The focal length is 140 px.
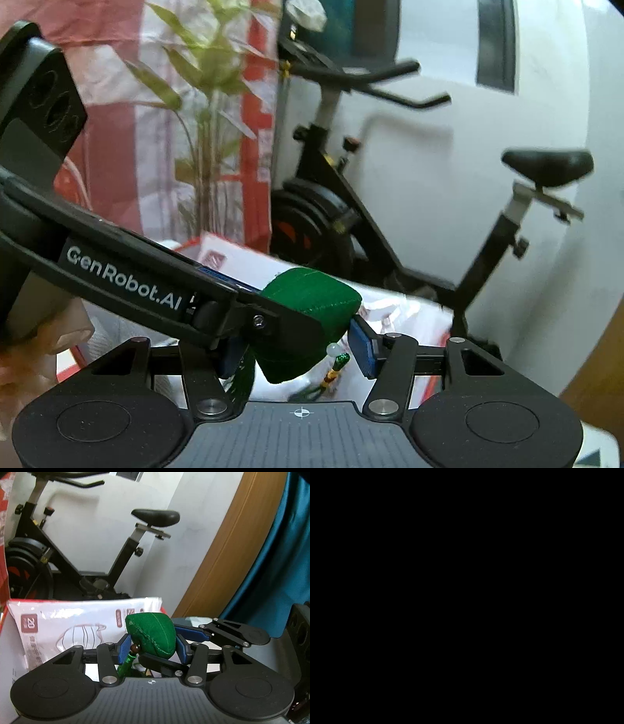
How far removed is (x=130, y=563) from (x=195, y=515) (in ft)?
2.009

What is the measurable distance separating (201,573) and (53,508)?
95.7cm

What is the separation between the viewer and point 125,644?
0.120m

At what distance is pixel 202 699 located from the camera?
0.046 m

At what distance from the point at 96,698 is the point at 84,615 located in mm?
183

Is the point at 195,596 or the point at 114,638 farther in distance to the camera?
the point at 195,596

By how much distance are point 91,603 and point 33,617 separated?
0.330 ft

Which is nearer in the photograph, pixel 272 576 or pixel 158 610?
pixel 158 610

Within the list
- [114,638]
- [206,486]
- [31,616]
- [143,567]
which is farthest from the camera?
[143,567]

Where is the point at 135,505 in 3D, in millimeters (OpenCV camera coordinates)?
(-117, -650, 806)

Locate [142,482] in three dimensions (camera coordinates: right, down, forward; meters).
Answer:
(-0.065, -0.797, 0.710)

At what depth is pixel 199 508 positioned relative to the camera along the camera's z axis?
2.060ft

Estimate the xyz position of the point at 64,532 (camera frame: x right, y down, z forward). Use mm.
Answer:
(-572, -461, 726)

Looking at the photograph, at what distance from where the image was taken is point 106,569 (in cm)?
101.7

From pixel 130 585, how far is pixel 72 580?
0.588 metres

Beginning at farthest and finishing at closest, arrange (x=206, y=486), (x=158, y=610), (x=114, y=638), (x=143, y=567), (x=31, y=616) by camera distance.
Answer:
(x=143, y=567) → (x=206, y=486) → (x=158, y=610) → (x=114, y=638) → (x=31, y=616)

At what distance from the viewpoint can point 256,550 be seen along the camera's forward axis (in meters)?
0.589

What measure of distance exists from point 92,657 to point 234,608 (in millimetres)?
902

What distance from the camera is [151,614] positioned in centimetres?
15.4

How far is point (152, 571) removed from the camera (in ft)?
3.357

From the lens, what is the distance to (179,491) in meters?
0.764

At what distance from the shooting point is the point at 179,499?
77.5 cm

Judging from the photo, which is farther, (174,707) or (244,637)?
(244,637)
